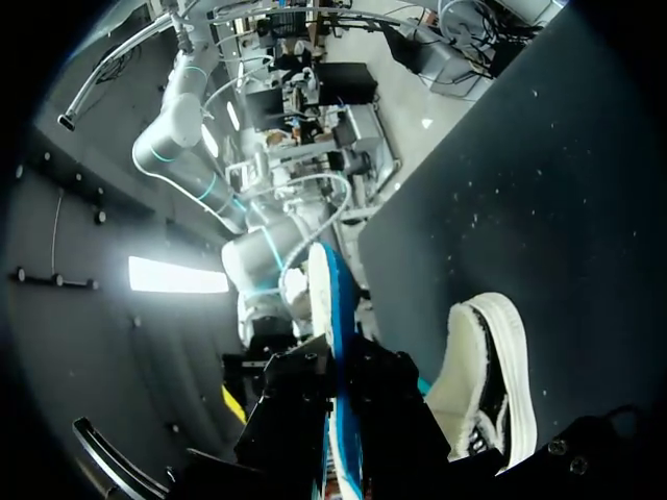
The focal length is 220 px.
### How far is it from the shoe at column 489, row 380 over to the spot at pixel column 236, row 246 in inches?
16.5 in.

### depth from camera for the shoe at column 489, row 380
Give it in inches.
5.4 in.

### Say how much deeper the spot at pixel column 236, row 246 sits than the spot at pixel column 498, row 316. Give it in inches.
8.4 in.

